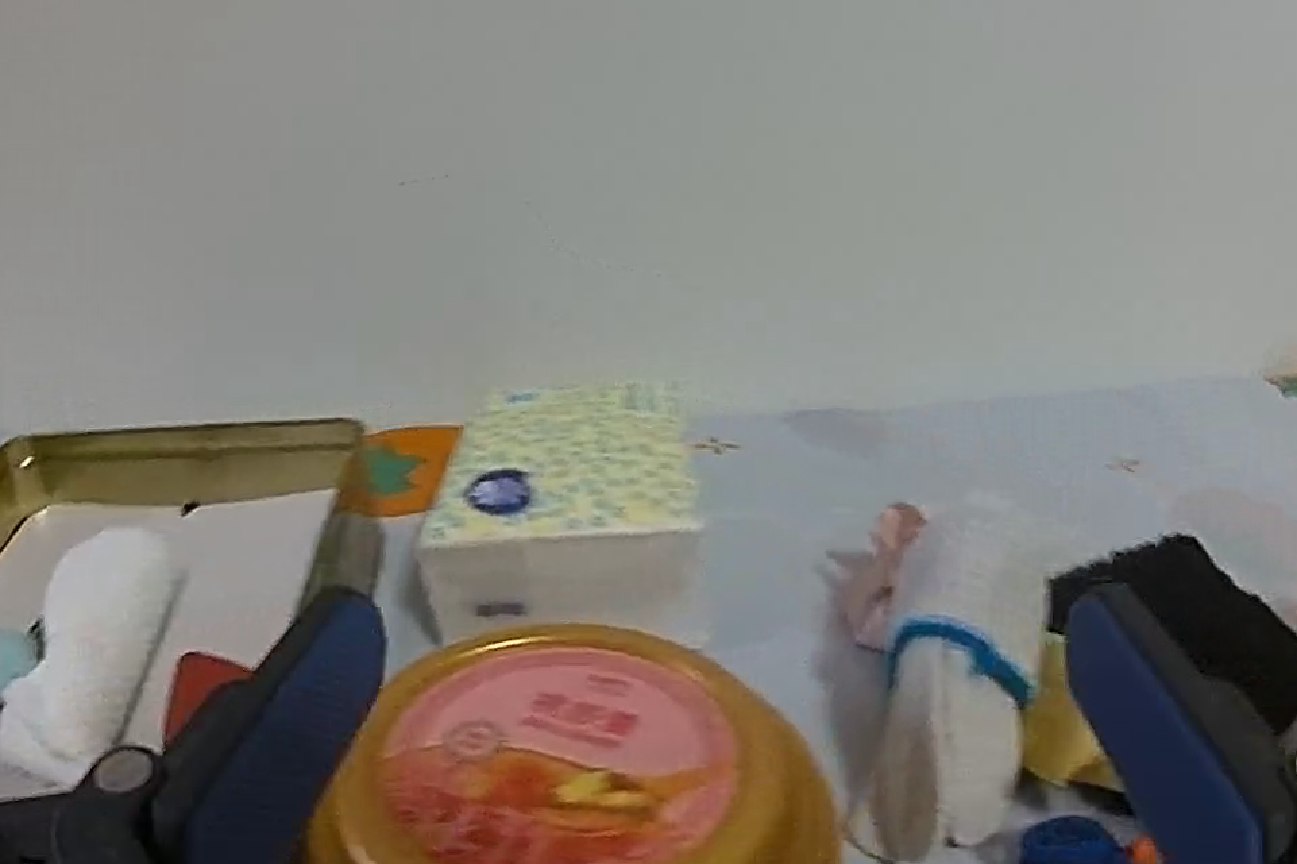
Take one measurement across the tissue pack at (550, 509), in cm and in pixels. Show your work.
Actual size ~ 8.8 cm
Edges: (427, 514), (697, 505)
Apparent size = sqrt((697 - 427)**2 + (514 - 505)**2) = 270 px
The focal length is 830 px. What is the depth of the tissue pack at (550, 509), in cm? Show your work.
Depth = focal length * actual size / apparent size = 830 * 8.8 / 270 = 27.1 cm
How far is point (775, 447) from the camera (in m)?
0.42
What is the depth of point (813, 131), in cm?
41.7
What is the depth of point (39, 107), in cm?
33.7
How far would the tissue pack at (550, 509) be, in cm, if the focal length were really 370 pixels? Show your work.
Depth = focal length * actual size / apparent size = 370 * 8.8 / 270 = 12.1 cm
